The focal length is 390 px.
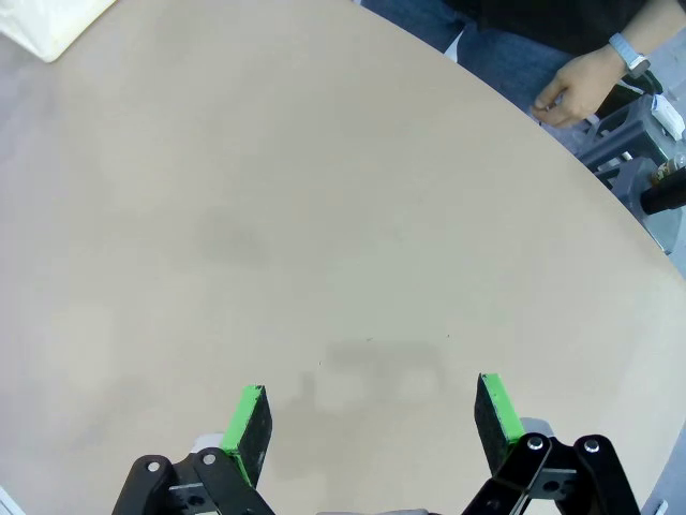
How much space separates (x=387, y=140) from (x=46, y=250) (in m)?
0.284

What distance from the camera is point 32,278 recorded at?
0.239 m

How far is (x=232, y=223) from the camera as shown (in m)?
0.260

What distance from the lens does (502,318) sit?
0.859 ft

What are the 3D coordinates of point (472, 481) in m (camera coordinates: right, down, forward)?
(0.089, 0.153, 0.238)

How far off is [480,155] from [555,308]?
133mm

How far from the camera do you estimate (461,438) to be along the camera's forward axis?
0.244m

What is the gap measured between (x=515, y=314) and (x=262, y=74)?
271 mm

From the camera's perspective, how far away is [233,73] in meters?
0.283

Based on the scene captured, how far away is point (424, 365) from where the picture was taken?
25.2 cm

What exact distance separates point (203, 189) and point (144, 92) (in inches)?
4.47

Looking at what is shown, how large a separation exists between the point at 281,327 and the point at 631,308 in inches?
11.46

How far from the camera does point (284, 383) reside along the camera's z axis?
244 millimetres

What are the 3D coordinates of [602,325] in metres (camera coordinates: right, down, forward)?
(0.208, 0.048, 0.268)

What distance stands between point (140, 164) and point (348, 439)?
0.822ft

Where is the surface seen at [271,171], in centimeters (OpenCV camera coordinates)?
(-5.5, -6.8, 27.0)

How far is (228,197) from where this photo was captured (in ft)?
0.865

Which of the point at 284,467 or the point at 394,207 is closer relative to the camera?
the point at 284,467

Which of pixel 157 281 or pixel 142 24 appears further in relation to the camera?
pixel 142 24

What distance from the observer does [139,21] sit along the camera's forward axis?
0.288m
